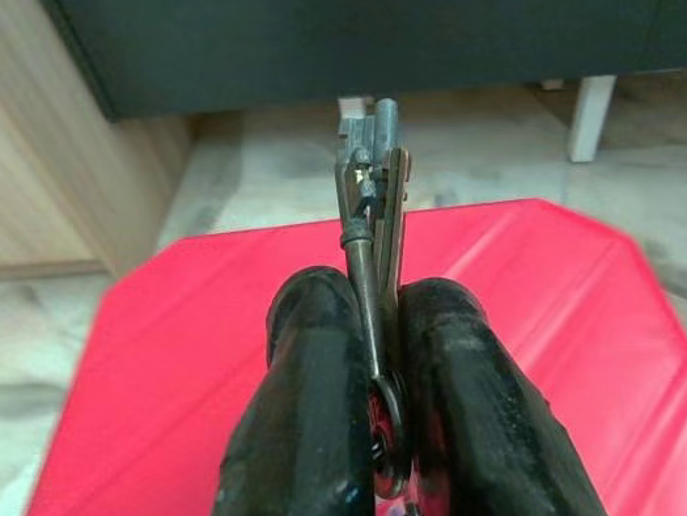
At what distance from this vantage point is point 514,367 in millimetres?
66

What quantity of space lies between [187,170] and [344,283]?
1080mm

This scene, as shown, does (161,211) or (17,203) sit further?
(161,211)

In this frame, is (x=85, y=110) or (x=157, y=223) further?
(x=157, y=223)

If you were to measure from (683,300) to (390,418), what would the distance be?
2.755 feet

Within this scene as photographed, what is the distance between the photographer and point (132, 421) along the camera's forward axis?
0.220m

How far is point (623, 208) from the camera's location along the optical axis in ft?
2.878

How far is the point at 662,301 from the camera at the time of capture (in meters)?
0.229

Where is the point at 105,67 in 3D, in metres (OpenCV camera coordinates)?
(-0.340, -0.272, 0.775)

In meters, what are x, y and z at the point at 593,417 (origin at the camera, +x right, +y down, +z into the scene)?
(0.095, 0.061, 0.196)

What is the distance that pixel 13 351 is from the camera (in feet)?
2.807

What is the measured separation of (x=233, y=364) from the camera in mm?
231

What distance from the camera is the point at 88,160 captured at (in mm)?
790

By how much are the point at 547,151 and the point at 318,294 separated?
1029mm

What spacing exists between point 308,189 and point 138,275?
75.7 centimetres

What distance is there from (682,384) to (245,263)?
20.2cm

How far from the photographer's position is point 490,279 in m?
0.247

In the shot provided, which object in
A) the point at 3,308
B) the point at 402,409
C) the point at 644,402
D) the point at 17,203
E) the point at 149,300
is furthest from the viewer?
the point at 3,308

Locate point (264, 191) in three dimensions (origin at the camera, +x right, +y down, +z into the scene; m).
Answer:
(-0.152, -0.128, 1.035)

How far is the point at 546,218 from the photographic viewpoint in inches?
10.59

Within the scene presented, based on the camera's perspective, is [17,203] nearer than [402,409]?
No

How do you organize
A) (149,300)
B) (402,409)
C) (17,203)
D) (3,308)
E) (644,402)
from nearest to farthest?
(402,409) → (644,402) → (149,300) → (17,203) → (3,308)

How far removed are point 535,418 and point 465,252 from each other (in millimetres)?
205
